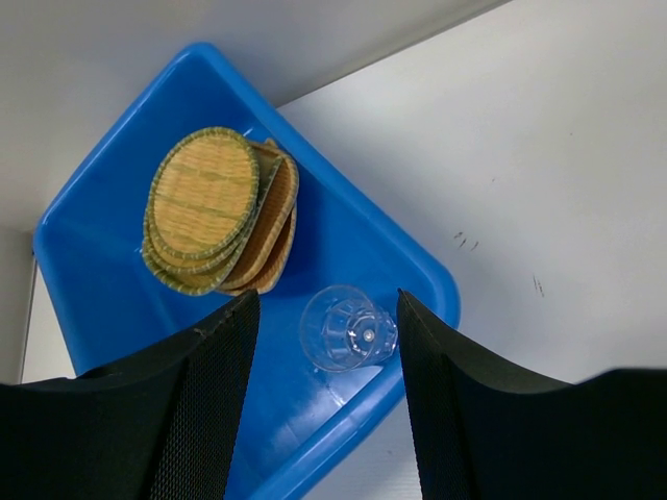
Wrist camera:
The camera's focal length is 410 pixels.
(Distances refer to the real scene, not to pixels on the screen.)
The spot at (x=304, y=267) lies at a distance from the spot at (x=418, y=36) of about 14.1 in.
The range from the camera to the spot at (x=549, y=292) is 16.0 in.
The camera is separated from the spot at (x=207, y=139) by 21.3 in.
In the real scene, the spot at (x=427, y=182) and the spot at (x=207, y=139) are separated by 11.6 in, point to point.
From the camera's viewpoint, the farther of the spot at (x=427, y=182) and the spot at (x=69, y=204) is the spot at (x=69, y=204).
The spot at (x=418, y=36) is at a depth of 22.3 in.
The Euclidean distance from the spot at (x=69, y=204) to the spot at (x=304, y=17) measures 16.3 in.
